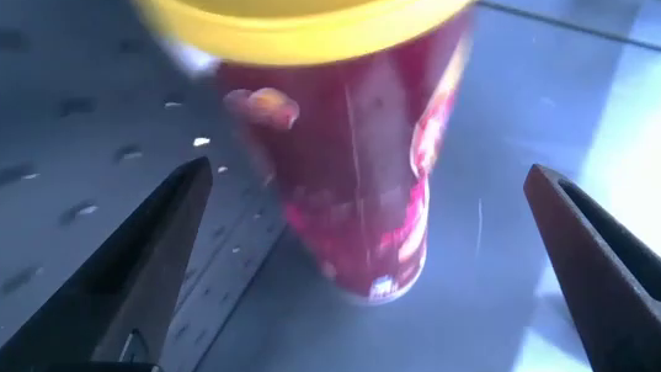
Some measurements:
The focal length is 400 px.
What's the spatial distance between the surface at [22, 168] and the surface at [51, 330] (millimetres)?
The surface at [22, 168] and the surface at [51, 330] sit about 62 millimetres from each other.
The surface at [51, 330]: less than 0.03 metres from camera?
no
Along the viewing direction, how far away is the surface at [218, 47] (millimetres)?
The surface at [218, 47] is at a depth of 72 millimetres.
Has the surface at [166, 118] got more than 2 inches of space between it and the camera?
yes
